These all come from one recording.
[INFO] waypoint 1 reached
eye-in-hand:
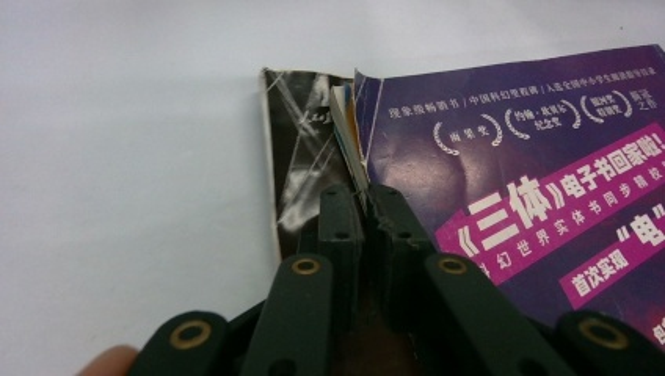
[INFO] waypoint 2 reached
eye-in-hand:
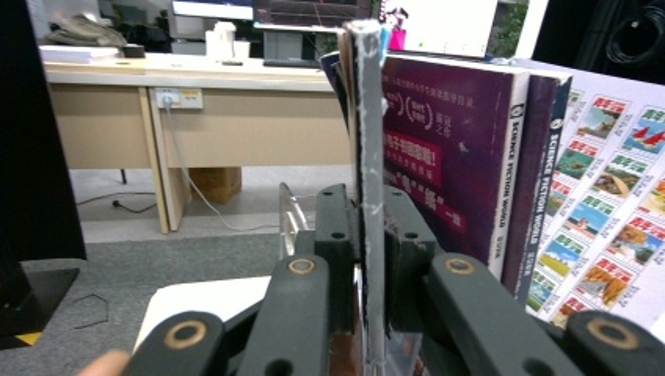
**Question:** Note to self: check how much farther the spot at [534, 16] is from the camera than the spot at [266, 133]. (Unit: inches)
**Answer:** 36.7 inches

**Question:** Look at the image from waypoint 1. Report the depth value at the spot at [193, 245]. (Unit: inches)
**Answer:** 4.2 inches

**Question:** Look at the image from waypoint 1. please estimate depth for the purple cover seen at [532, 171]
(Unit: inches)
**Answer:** 5.1 inches

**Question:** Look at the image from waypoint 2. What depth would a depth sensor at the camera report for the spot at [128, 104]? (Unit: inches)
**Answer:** 51.5 inches

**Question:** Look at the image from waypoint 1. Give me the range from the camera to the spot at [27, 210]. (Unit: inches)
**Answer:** 4.0 inches

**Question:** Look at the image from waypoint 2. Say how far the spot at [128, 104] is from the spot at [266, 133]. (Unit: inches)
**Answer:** 21.3 inches

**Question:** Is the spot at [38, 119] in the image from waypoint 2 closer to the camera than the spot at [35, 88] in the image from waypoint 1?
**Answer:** no

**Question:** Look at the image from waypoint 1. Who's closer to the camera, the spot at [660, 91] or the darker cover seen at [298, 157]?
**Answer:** the darker cover seen at [298, 157]

